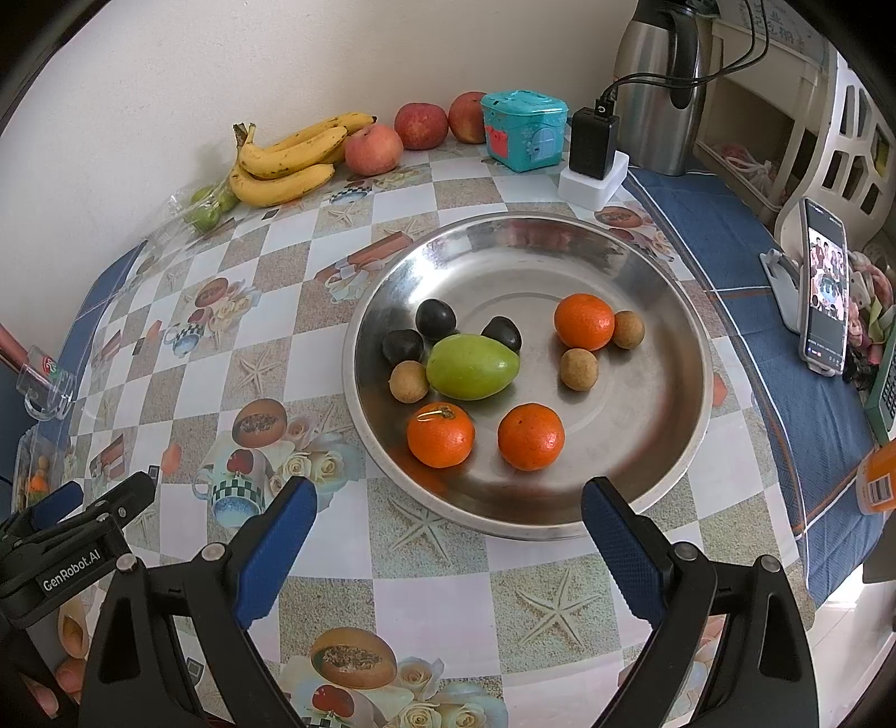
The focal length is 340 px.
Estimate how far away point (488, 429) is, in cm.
20.7
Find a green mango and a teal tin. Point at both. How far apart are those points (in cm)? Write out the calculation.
Green mango: pixel (468, 365), depth: about 19.1 cm
Teal tin: pixel (524, 122), depth: about 27.3 cm
Offset across the image: about 27.0 cm
Depth offset = 27.3 - 19.1 = 8.2 cm
Total distance = sqrt(offset across the image^2 + depth offset^2) = sqrt(27.0^2 + 8.2^2) = 28.2 cm
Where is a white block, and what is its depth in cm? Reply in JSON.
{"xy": [583, 190], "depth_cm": 28.1}
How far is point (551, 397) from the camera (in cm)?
21.1
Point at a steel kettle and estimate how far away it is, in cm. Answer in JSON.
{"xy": [645, 127], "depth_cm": 29.5}
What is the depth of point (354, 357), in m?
0.206
